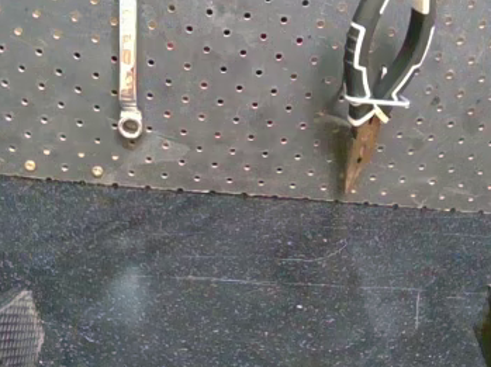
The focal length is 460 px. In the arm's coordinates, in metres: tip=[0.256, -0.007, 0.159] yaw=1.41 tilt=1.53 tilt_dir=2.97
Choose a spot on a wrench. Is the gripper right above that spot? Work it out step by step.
Wrench: pixel (130, 20)
Spot straight below the gripper: below the picture
Gap right in the picture ≈ -0.094 m
Gap up in the picture ≈ 0.241 m
Picture right, in the arm's axes = (cos(yaw), sin(yaw)) = (cos(1.41), sin(1.41)) = (0.160, 0.987)
Picture up, in the arm's axes = (-sin(yaw), cos(yaw)) = (-0.987, 0.160)
Move = gap right × picture right + gap up × picture up = -0.094 × (0.160, 0.987) + 0.241 × (-0.987, 0.160) = (-0.253, -0.054) m
Target = tip + move = (0.256, -0.007) + (-0.253, -0.054) = (0.003, -0.061) m
Length of the move = √((-0.253)² + (-0.054)²) = 0.259 m
Lined up (within 0.02 m)? 0.259 ≥ 0.02, so no
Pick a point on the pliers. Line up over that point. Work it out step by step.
Pliers: pixel (379, 76)
Spot straight below the gripper: below the picture
Gap right in the picture ≈ 0.083 m
Gap up in the picture ≈ 0.245 m
Picture right, in the arm's axes = (cos(yaw), sin(yaw)) = (cos(1.41), sin(1.41)) = (0.160, 0.987)
Picture up, in the arm's axes = (-sin(yaw), cos(yaw)) = (-0.987, 0.160)
Move = gap right × picture right + gap up × picture up = 0.083 × (0.160, 0.987) + 0.245 × (-0.987, 0.160) = (-0.229, 0.121) m
Target = tip + move = (0.256, -0.007) + (-0.229, 0.121) = (0.027, 0.114) m
Length of the move = √((-0.229)² + 0.121²) = 0.259 m
Lined up already (within 0.02 m)? 0.259 ≥ 0.02, so no
